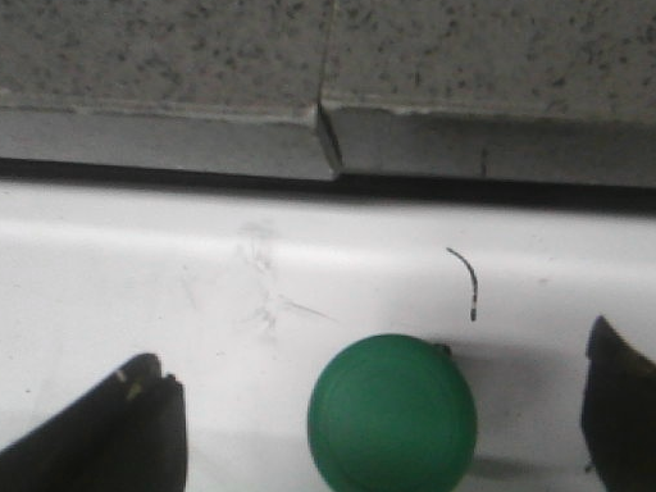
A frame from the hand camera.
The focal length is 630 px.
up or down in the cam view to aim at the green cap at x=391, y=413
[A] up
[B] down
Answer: [B]
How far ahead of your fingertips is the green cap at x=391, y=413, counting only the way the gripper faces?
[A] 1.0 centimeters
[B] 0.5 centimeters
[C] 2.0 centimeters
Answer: [C]
